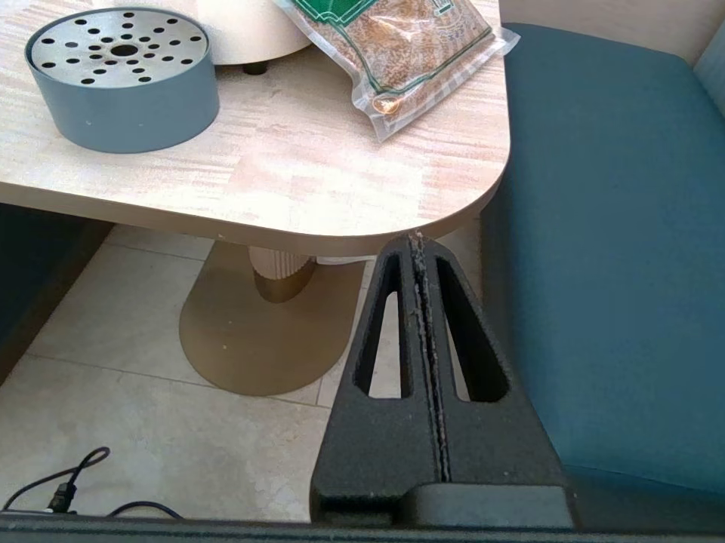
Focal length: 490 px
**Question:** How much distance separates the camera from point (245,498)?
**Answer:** 82.5 centimeters

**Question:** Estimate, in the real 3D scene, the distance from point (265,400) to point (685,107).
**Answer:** 106.7 centimeters

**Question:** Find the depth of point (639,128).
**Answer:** 94.6 centimeters

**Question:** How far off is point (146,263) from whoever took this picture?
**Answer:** 113.1 centimeters

